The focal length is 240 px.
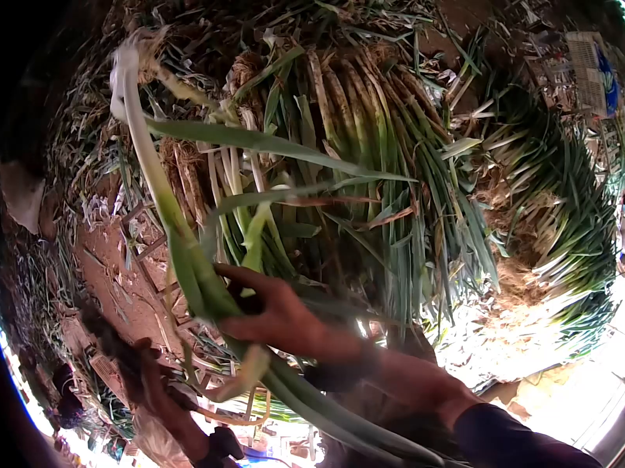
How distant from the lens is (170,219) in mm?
226

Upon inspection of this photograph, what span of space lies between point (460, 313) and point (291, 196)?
1265mm

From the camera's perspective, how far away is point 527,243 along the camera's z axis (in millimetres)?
871

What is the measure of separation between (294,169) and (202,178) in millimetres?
324

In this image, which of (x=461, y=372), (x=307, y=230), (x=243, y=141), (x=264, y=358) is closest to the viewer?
(x=264, y=358)

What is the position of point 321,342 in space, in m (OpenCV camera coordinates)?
(0.006, 0.115, 0.237)

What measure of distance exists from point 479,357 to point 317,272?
1538 mm

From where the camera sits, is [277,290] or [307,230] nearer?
[277,290]

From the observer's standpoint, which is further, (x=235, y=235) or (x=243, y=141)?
(x=235, y=235)

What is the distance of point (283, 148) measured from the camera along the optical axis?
42.7 cm

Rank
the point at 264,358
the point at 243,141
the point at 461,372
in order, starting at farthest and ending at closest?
the point at 461,372 → the point at 243,141 → the point at 264,358

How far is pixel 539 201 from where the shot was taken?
82.8 cm

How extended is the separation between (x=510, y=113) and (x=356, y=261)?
128.1cm

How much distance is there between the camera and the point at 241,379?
189 mm

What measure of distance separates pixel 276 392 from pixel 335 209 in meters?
0.493

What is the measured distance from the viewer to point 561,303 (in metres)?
0.792

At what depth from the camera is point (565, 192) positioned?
75.1cm

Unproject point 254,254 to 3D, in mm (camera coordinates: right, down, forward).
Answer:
(-100, 33, 400)

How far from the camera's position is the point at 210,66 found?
818 mm

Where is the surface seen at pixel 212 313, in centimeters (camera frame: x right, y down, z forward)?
(-10.8, 8.1, 22.7)

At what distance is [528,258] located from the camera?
33.41 inches

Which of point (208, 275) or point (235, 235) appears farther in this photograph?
point (235, 235)

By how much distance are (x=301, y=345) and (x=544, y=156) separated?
1.469m
